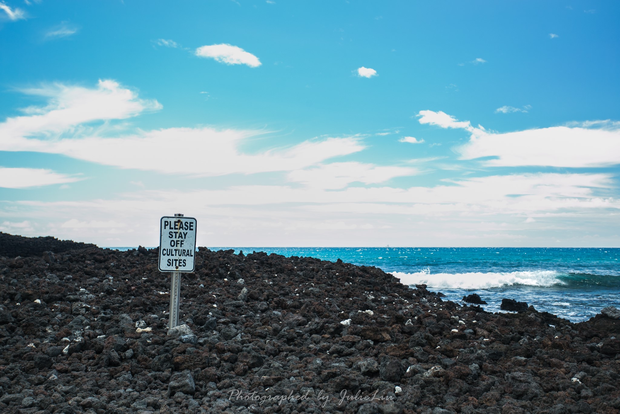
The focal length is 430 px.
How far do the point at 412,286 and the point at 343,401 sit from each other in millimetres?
16431

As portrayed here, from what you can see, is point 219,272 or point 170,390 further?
point 219,272

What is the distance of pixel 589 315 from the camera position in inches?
570

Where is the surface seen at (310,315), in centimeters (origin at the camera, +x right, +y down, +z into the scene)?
(1, 212, 853)

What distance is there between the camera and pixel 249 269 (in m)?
13.6

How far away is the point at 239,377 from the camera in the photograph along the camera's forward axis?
557 cm

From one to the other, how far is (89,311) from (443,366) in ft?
22.1

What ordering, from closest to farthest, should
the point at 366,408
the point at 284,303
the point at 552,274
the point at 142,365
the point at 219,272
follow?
the point at 366,408, the point at 142,365, the point at 284,303, the point at 219,272, the point at 552,274

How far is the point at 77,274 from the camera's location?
11.7 metres

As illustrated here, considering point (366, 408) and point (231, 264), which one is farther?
point (231, 264)

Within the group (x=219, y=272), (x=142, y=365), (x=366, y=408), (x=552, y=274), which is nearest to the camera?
(x=366, y=408)

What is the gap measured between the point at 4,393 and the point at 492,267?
48.7 meters

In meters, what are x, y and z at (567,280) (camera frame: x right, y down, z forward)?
(17.72, 5.06, 29.86)

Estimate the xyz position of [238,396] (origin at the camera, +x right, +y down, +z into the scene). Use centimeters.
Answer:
(-84, 221, 508)

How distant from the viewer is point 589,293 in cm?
2245

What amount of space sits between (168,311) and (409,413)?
5.80 m

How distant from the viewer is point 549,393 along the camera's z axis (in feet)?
17.3

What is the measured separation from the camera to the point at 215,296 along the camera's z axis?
10.1m

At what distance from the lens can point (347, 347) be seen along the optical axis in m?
6.72

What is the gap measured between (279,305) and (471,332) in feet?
12.8

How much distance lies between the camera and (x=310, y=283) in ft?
41.8

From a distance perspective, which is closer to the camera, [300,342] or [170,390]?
[170,390]

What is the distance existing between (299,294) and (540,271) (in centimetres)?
3217
